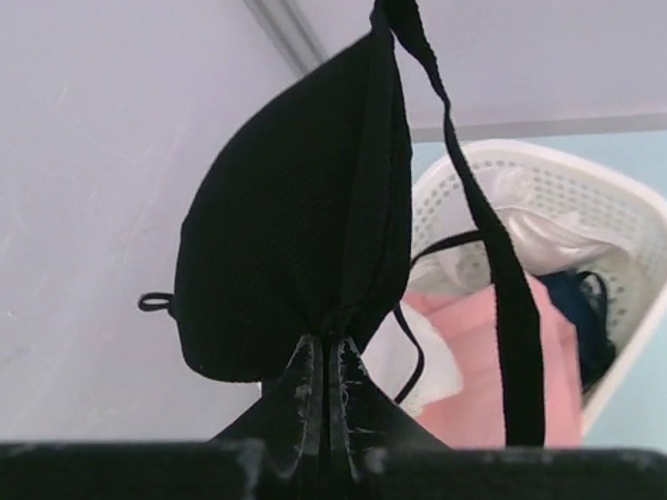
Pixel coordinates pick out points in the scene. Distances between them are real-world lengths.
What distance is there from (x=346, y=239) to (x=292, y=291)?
2.0cm

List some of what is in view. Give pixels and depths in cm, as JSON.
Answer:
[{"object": "black bra", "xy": [290, 235], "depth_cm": 14.9}, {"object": "pink cloth", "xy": [470, 361], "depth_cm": 41.6}, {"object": "white basket", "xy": [645, 240], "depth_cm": 42.9}, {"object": "white cloth", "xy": [554, 240], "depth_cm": 42.8}]

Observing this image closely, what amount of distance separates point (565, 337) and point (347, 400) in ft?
1.192

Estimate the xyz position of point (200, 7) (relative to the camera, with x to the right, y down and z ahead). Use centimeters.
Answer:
(-11.5, -21.0, 48.3)

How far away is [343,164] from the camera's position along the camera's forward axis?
0.149 meters

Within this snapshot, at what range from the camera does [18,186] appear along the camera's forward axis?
1.178 ft

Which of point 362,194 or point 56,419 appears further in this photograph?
point 56,419

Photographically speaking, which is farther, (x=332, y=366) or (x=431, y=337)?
(x=431, y=337)

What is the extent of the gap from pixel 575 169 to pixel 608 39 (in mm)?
124

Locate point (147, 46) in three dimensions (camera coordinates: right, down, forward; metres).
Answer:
(-0.147, -0.160, 0.438)

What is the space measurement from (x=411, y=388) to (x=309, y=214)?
10.89 inches

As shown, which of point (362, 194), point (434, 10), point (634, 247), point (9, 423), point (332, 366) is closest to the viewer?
point (332, 366)

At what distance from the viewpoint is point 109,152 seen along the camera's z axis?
16.36 inches

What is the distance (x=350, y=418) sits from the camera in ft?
0.284

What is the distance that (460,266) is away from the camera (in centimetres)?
48.6

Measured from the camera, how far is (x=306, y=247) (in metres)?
0.148

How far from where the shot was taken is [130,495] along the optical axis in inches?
1.25

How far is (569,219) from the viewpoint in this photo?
45.3cm
